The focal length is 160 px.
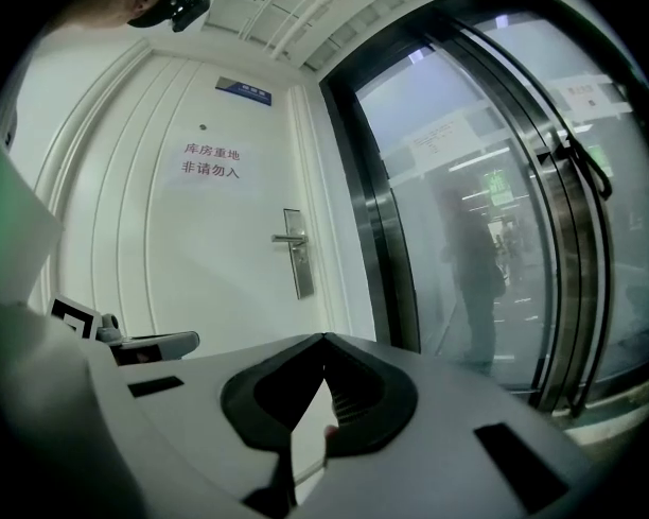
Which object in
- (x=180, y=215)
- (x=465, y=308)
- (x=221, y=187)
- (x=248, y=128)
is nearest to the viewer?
(x=180, y=215)

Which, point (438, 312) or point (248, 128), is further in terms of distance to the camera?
point (438, 312)

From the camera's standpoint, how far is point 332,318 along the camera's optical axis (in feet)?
1.940

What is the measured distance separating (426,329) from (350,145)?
3.499 ft

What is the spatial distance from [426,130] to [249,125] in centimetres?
80.9

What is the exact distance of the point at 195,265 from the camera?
35.9 cm

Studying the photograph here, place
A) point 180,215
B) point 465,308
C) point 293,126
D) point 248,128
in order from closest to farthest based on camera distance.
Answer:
point 180,215
point 248,128
point 465,308
point 293,126

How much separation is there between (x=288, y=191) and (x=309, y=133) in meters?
0.358

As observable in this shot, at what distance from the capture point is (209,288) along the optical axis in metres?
0.375

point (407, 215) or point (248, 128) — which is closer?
point (248, 128)

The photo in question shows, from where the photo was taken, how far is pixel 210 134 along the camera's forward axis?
39.4cm

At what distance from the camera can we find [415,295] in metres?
0.730

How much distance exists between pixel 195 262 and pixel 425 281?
0.894m

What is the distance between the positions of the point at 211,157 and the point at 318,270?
0.541 meters

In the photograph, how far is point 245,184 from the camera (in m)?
0.477

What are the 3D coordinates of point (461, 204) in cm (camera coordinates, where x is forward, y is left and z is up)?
(52.8, -57.7, 22.9)

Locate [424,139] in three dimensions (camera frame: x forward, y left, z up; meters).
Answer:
(0.583, -0.484, 0.576)

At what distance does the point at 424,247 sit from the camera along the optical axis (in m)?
0.677

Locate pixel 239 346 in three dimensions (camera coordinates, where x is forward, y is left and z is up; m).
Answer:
(0.388, 0.239, -0.245)

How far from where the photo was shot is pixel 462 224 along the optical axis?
53.8 cm

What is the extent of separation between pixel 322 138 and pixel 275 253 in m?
0.675

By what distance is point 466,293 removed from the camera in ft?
1.801
